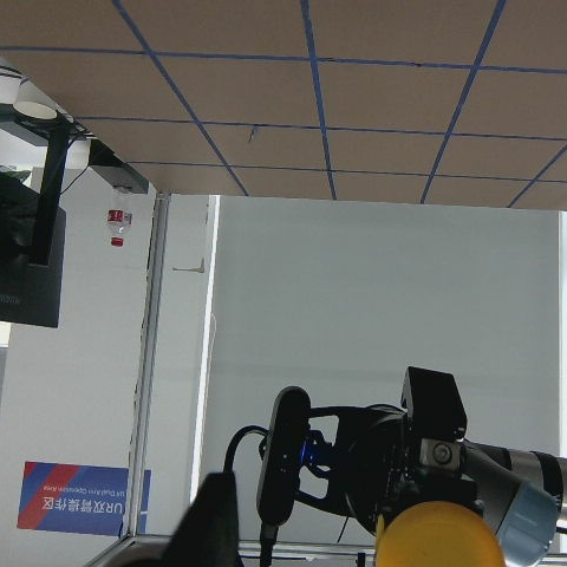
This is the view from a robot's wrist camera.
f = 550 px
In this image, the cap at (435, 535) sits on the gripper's right.
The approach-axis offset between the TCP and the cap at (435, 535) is 2.6 in.
